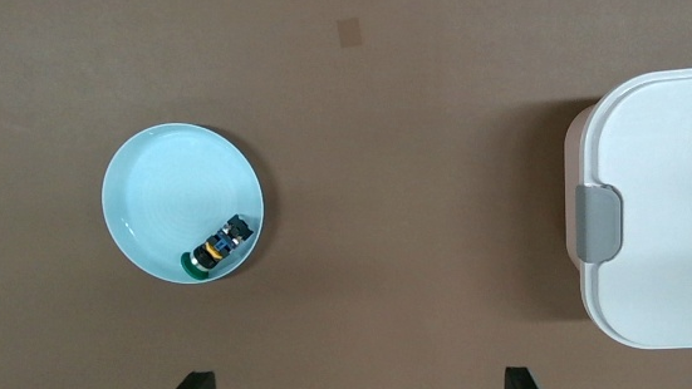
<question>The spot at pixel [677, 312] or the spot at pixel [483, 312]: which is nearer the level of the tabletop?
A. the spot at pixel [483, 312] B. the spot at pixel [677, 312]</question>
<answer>A</answer>
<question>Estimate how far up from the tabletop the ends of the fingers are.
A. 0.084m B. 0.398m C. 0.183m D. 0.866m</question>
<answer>B</answer>
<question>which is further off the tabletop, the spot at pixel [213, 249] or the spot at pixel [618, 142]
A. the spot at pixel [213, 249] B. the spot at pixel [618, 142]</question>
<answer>B</answer>
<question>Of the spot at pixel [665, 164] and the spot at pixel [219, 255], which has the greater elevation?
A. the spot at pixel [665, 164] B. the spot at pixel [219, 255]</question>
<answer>A</answer>
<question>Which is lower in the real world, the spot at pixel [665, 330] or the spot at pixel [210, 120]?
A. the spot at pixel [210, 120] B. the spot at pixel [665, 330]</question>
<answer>A</answer>
